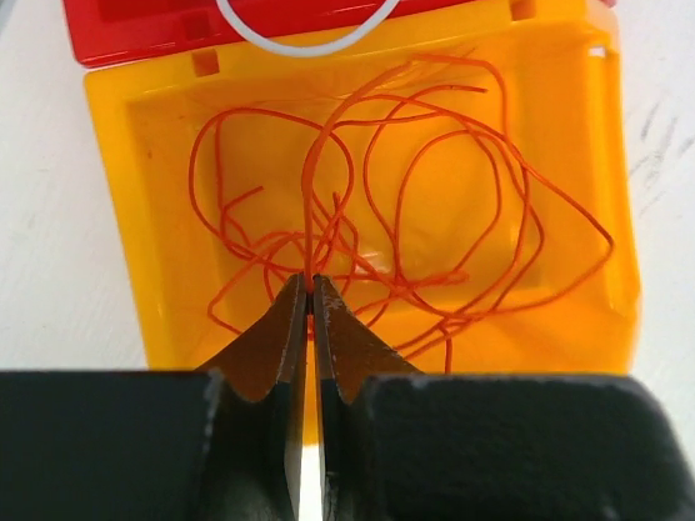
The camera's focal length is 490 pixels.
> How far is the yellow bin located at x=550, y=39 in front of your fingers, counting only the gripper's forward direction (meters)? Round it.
0.06 meters
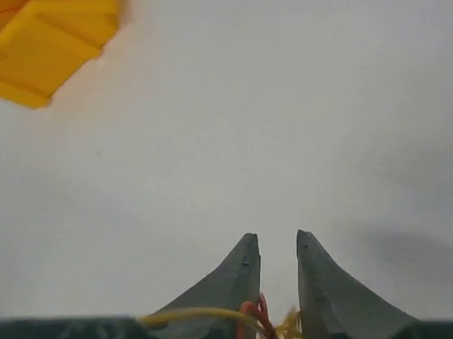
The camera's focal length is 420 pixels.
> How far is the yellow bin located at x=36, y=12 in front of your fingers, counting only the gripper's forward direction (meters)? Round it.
0.26 meters
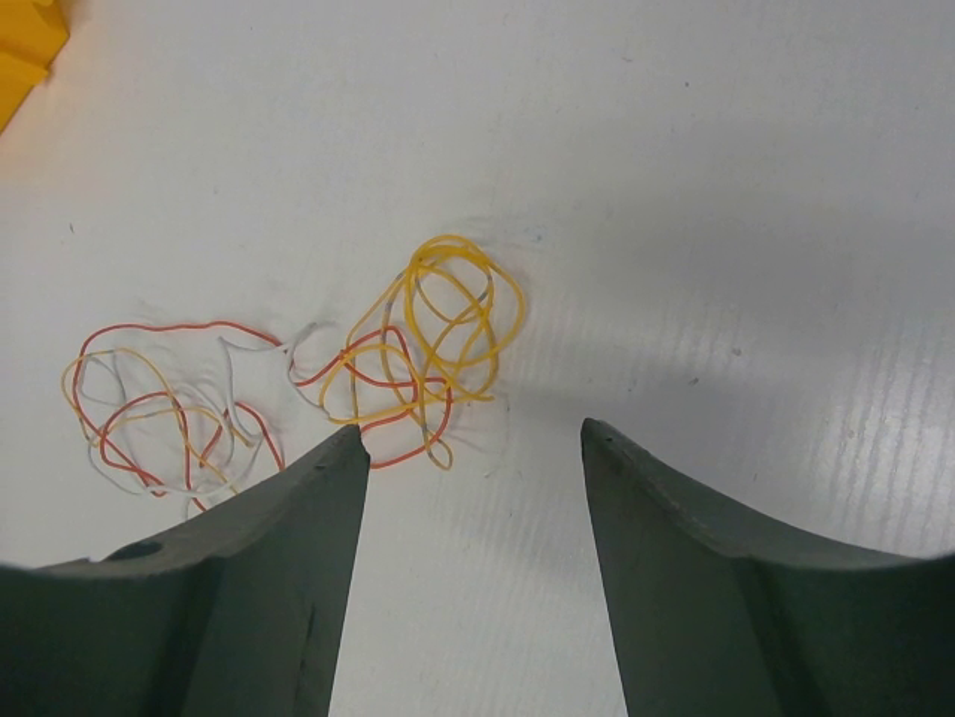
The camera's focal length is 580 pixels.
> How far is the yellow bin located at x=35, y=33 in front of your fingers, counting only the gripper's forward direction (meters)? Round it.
0.30 meters
